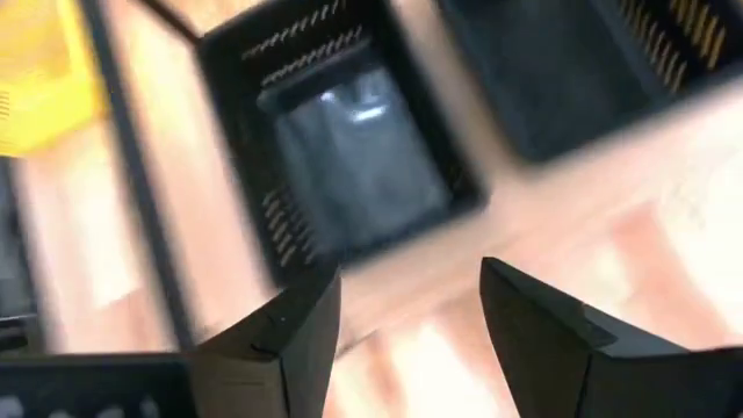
1. Tell me the gap between the fingertips and the yellow basket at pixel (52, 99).
about 37.3 centimeters
